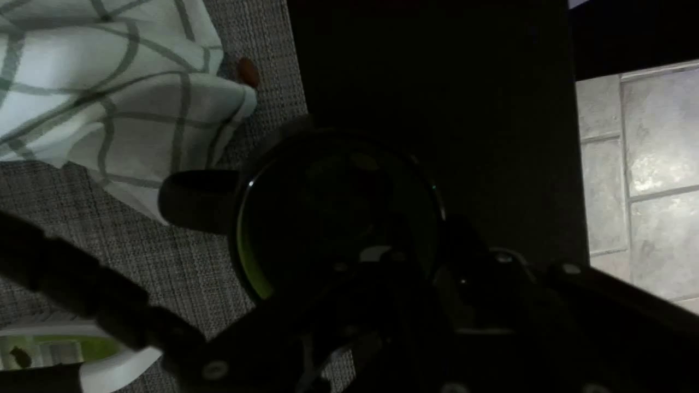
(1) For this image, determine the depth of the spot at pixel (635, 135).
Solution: 102 cm
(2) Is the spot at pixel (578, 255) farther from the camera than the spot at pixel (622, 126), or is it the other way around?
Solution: the spot at pixel (622, 126)
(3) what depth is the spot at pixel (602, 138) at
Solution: 102 cm
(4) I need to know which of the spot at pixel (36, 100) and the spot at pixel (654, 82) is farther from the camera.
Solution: the spot at pixel (654, 82)
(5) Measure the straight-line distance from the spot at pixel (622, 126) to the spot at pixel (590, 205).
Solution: 21 cm
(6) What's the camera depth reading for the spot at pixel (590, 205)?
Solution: 105 cm
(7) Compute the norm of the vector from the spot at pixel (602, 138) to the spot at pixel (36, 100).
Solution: 115 cm
